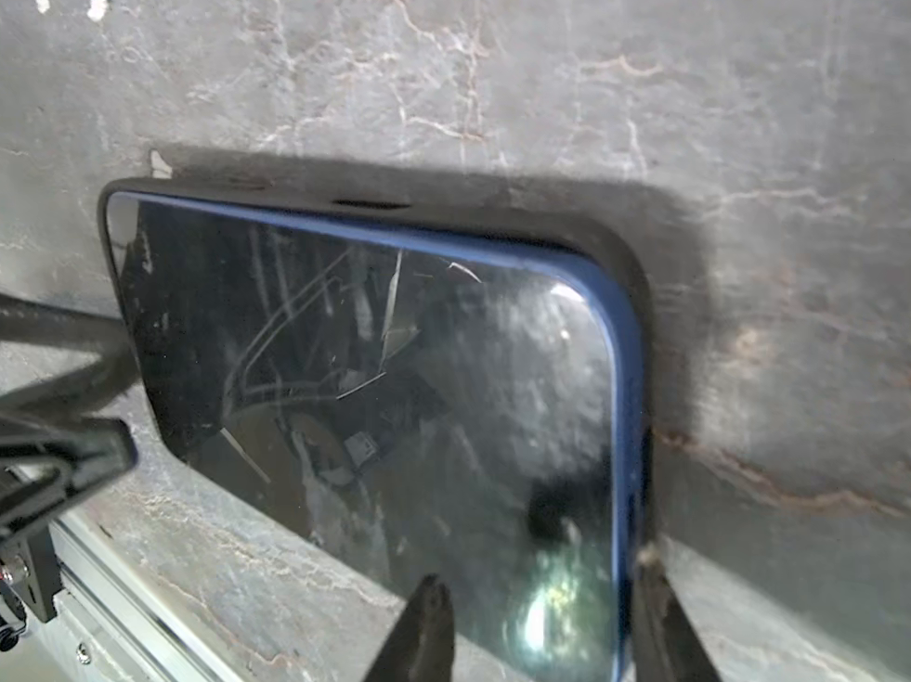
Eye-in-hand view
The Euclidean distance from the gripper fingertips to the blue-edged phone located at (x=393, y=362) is 43 millimetres.
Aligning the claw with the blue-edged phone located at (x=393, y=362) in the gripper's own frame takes 23 millimetres left and 23 millimetres up.
